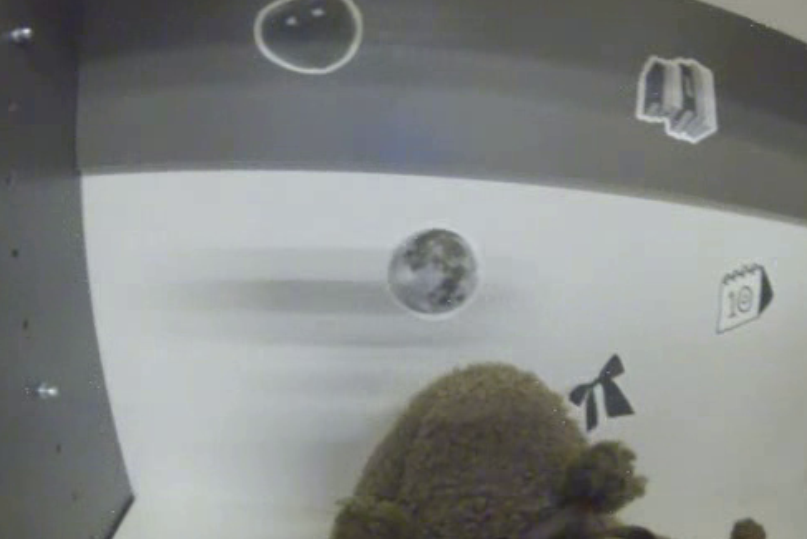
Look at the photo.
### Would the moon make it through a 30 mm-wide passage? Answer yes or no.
no

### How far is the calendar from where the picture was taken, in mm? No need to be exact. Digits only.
226

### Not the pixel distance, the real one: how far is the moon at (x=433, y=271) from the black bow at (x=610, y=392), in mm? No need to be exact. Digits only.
121

